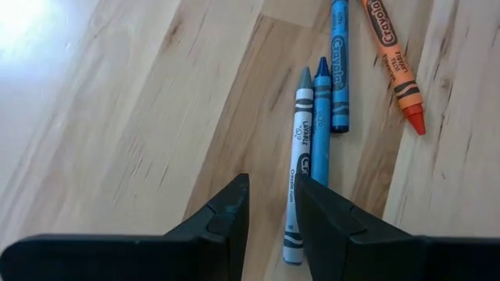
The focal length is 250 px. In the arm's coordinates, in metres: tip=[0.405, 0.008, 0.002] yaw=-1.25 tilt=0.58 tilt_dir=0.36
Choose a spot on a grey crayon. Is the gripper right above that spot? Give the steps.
Grey crayon: at (297, 167)
Going straight down, the gripper lands at: (273, 188)
Offset right in the image ≈ 0.010 m
Offset up in the image ≈ 0.008 m
Image right, in the arm's axes = (cos(yaw), sin(yaw)) = (cos(-1.25), sin(-1.25)) = (0.315, -0.949)
Image up, in the arm's axes = (-sin(yaw), cos(yaw)) = (0.949, 0.315)
Move = offset right × image right + offset up × image up = 0.010 × (0.315, -0.949) + 0.008 × (0.949, 0.315) = (0.011, -0.007) m
Target = tip + move = (0.405, 0.008) + (0.011, -0.007) = (0.416, 0.001) m
Length of the move = √(0.011² + (-0.007)²) = 0.013 m
Lined up (within 0.02 m)? 0.013 < 0.02, so yes
